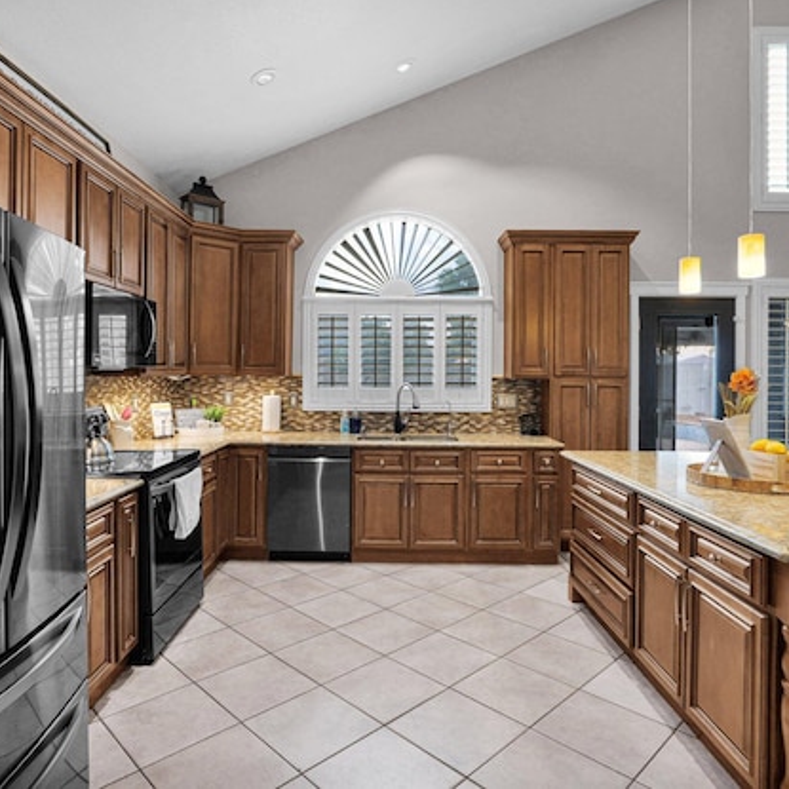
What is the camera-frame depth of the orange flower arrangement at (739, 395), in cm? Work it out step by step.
Edges: (739, 368), (739, 415)
True size parallel to the image plane ≈ 22.7 cm
Size in pixels = 415 − 368 = 47 px
Focal length ≈ 570 px
Distance = focal length × true size ÷ size in pixels = 570 × 22.7 ÷ 47 = 275.3 cm
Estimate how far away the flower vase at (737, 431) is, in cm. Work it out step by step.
Edges: (744, 413), (744, 450)
True size parallel to the image plane ≈ 17.3 cm
Size in pixels = 450 − 413 = 37 px
Distance = focal length × true size ÷ size in pixels = 570 × 17.3 ÷ 37 = 266.5 cm
